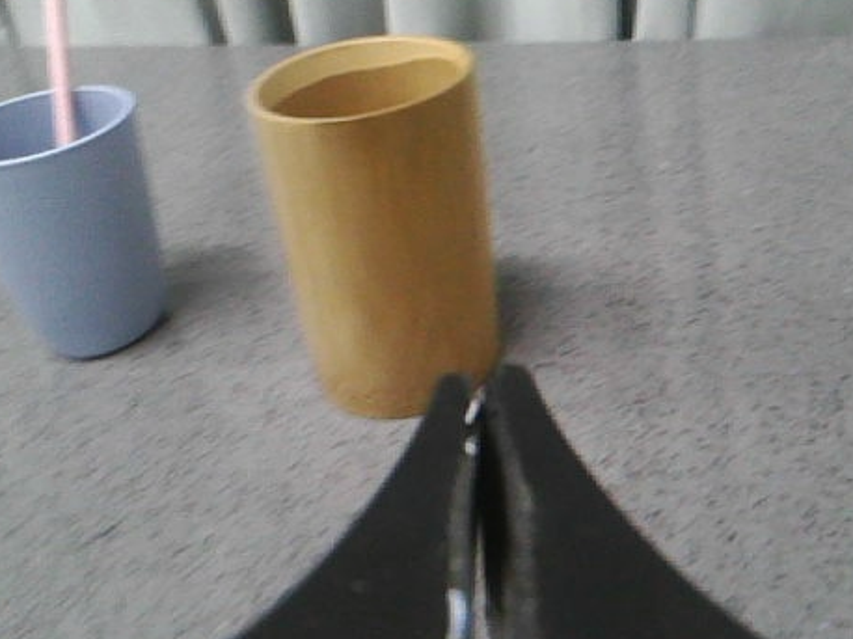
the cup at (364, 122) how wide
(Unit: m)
0.076 m
